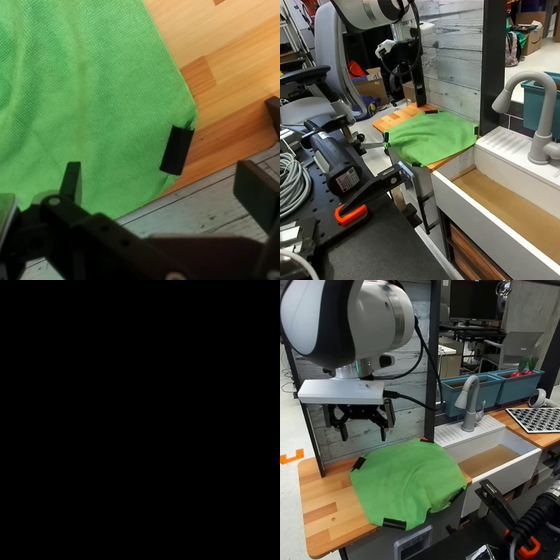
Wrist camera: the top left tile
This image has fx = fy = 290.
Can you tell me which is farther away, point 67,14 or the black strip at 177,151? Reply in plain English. I'd go with the black strip at 177,151.
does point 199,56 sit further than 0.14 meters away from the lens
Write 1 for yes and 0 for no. 1
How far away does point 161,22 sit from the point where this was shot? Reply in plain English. Roughly 0.243 meters.
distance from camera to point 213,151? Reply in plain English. About 0.289 meters.
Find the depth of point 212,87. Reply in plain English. 0.265 meters.
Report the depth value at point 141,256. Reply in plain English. Approximately 0.077 meters.
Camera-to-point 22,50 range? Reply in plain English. Estimated at 0.254 meters.
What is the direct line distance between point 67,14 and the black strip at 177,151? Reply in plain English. I'd say 0.159 meters.
